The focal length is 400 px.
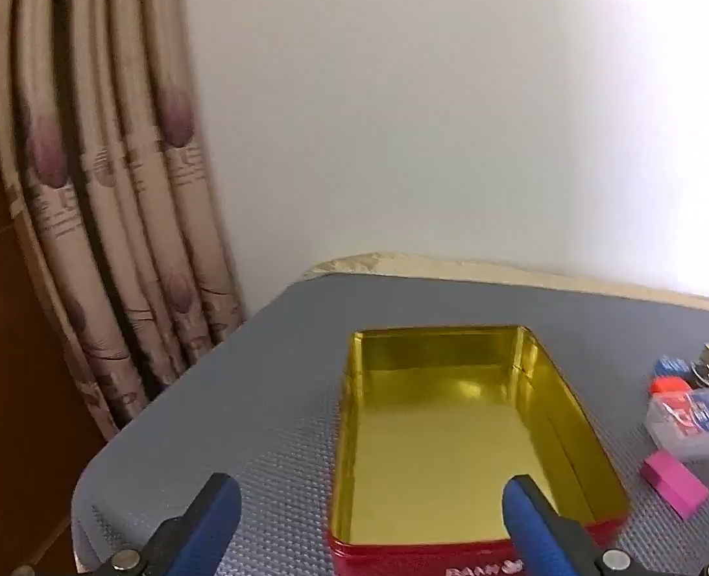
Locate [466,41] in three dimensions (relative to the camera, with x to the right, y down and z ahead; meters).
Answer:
(0.173, -0.414, 0.547)

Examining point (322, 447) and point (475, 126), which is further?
point (475, 126)

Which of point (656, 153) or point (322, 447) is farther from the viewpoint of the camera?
point (656, 153)

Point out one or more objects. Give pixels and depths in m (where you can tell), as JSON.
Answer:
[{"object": "pink block", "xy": [674, 484], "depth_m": 0.222}, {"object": "clear plastic card box", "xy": [691, 425]}, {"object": "curtain", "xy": [117, 177], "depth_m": 0.648}]

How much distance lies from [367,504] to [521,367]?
213 millimetres

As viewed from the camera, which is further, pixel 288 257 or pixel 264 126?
pixel 288 257

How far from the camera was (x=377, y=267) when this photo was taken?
28.51 inches

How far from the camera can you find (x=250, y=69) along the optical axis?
2.277 ft

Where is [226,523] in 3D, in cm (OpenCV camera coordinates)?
(-3.5, 6.1, 8.9)

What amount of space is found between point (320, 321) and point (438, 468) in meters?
0.310

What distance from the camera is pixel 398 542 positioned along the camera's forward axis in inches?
9.56

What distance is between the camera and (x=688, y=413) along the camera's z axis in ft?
0.872

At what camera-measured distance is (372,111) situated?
659 mm

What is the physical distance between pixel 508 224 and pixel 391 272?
225mm

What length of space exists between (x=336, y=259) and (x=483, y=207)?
28.8 centimetres

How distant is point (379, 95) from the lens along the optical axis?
641mm

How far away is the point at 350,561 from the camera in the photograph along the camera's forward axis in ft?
0.638

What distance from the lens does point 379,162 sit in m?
0.695
